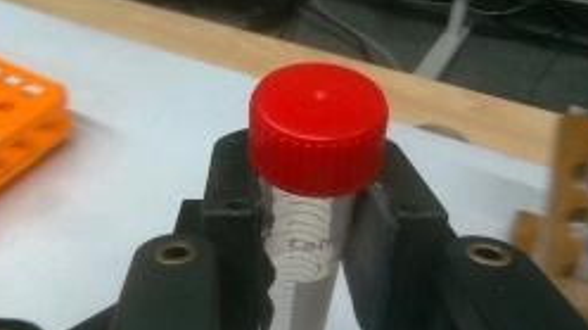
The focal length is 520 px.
Q1. In the real world, how wide is the red cap @ (x=318, y=105)?
A1. 0.021 meters.

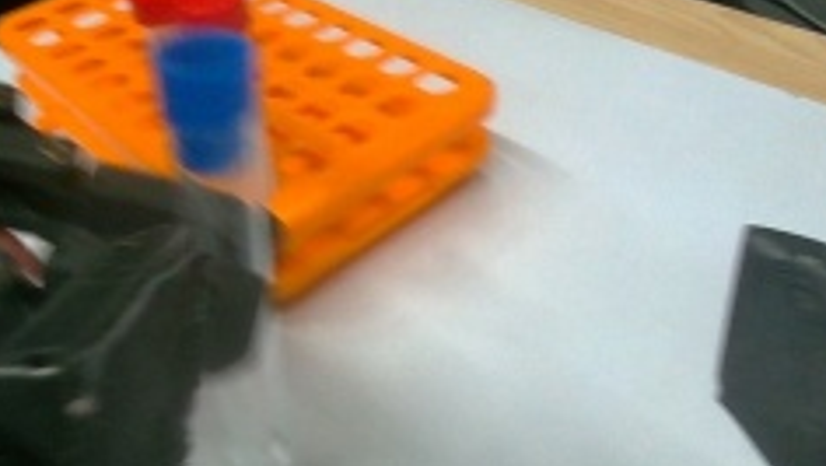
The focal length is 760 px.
Q2. In the real world, how wide is the blue cap?
A2. 0.012 meters.

